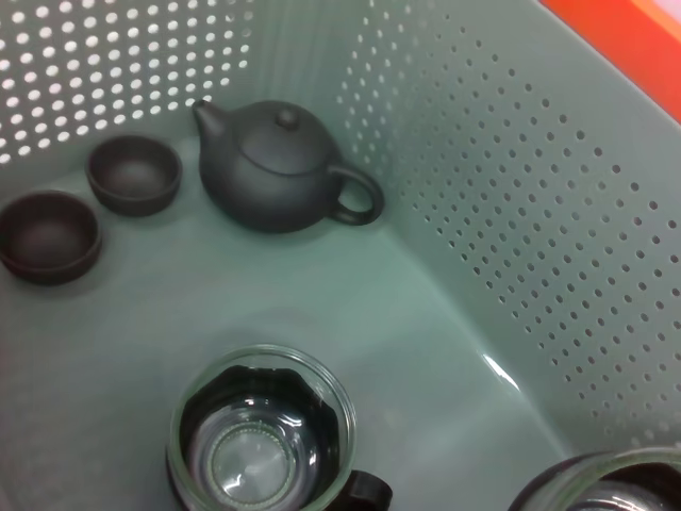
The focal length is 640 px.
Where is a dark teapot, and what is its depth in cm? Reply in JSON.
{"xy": [275, 172], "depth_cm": 34.0}
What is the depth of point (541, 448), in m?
0.333
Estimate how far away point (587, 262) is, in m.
0.290
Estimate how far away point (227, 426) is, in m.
0.291
